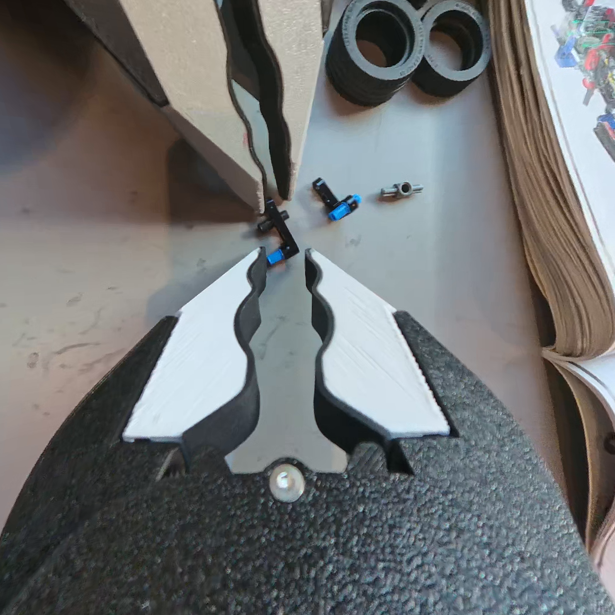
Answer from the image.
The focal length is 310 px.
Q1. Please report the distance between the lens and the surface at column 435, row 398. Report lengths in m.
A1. 0.074

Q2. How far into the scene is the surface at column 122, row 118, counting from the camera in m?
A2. 0.134

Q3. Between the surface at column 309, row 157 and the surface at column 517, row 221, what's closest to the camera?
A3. surface at column 309, row 157

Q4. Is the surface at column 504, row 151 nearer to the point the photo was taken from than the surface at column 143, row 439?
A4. No.

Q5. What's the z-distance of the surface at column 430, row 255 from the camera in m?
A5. 0.177

